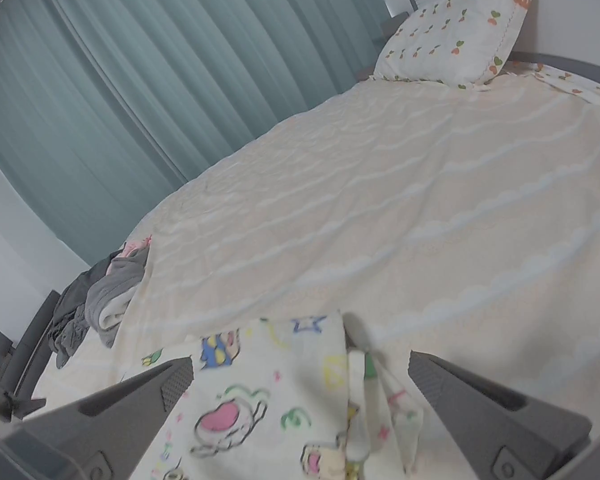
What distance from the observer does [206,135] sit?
4.461 ft

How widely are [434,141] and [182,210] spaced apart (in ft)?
2.804

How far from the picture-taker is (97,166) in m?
1.344

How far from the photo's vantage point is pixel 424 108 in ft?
1.368

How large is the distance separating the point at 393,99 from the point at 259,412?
720mm

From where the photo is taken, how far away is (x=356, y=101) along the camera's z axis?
0.731 m

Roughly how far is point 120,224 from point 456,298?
7.319 feet

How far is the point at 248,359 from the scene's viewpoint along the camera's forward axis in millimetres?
155

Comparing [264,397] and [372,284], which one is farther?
[372,284]

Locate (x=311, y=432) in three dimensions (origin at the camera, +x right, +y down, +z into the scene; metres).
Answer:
(0.007, 0.111, 0.109)

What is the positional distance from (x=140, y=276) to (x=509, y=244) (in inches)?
27.01

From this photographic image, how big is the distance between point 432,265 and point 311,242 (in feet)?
0.483

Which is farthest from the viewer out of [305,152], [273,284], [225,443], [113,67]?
[113,67]

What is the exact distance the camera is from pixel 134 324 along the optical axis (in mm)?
363

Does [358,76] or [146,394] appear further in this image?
[358,76]

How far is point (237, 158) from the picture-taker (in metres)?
1.014

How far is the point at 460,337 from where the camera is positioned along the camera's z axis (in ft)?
0.439

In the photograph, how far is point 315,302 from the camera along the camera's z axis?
0.218m

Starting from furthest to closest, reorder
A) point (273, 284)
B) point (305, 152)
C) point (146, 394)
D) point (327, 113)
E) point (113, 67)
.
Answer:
point (113, 67)
point (327, 113)
point (305, 152)
point (273, 284)
point (146, 394)

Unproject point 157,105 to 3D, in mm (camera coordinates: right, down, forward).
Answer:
(-904, -860, 1205)

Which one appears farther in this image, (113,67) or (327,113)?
(113,67)

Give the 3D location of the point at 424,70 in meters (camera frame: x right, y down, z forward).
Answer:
(0.363, -0.489, 0.532)

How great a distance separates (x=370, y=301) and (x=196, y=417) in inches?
6.67
